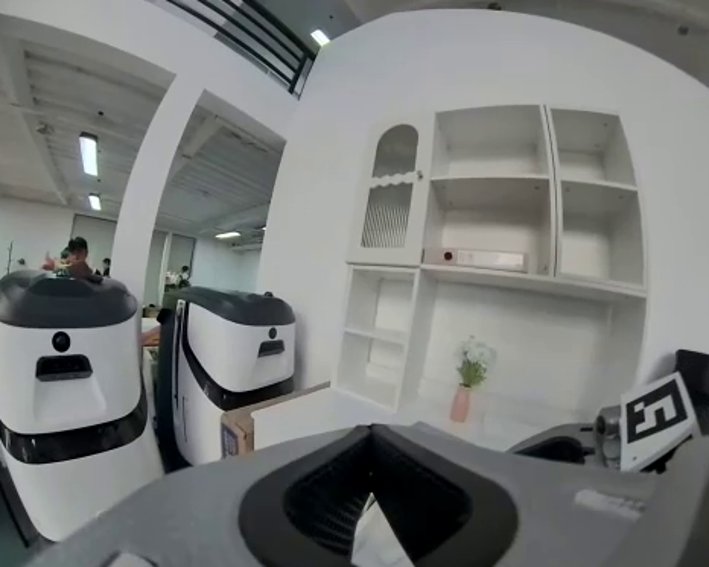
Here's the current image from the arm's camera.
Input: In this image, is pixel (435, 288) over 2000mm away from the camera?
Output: Nope
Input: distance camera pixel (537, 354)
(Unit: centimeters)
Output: Close to 67.3cm.
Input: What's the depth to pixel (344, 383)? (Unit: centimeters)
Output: The depth is 89.6cm.
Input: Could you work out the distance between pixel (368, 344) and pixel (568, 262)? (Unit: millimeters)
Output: That's roughly 909mm.
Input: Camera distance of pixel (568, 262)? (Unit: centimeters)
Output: Close to 65.5cm.
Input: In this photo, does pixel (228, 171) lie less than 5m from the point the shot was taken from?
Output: Yep
